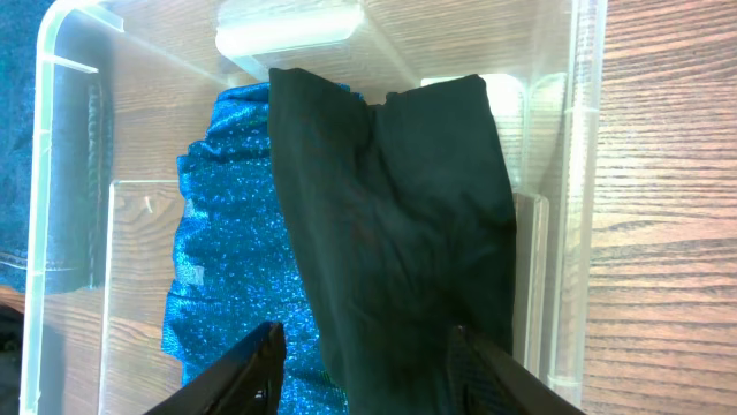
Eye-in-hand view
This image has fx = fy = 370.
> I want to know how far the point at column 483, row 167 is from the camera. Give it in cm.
About 20.1 cm from the camera.
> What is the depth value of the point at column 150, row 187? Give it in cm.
It's 36.5 cm away.
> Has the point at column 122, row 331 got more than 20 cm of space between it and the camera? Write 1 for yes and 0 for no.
1
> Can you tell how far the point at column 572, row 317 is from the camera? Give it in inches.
4.4 in, roughly.
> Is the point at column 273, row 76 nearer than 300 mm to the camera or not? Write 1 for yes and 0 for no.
1
